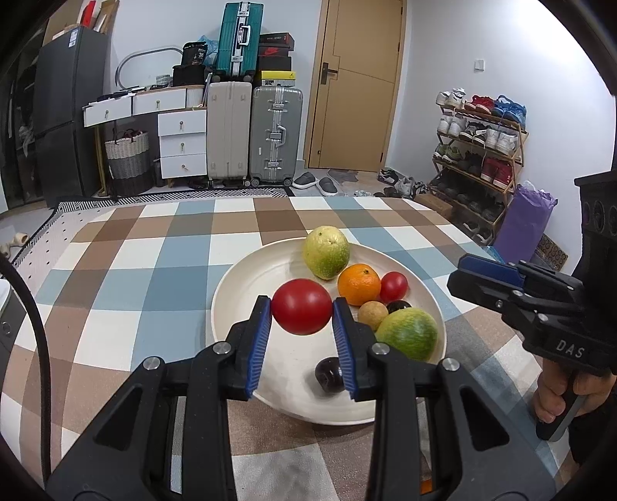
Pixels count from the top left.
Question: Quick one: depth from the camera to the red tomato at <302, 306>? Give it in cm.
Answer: 10.9 cm

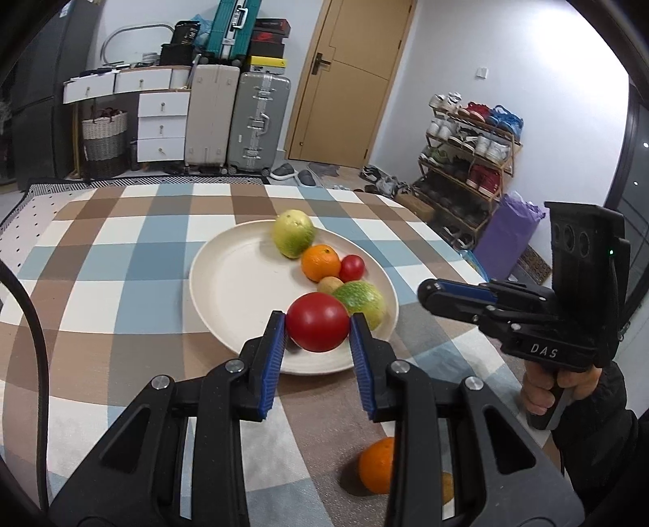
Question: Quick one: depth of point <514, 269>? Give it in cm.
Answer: 115.7 cm

